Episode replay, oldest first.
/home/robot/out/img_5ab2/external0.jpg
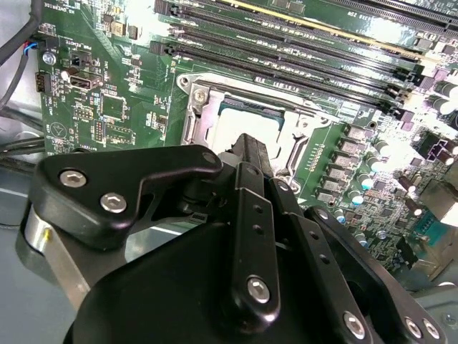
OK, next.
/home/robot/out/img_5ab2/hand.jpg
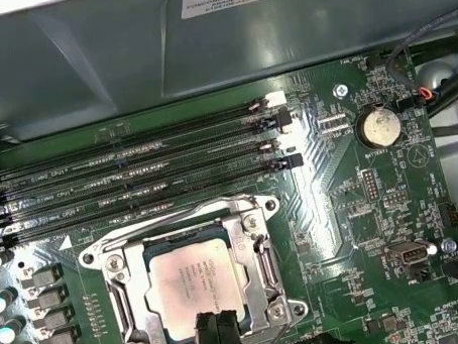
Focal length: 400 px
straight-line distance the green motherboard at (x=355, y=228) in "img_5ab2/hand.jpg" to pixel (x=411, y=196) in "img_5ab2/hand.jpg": 3.6 cm
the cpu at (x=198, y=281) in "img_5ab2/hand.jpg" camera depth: 19.3 cm
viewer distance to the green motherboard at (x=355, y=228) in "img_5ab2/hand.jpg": 21.6 cm
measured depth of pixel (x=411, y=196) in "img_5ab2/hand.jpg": 22.2 cm
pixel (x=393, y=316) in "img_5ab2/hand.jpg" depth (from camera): 21.7 cm
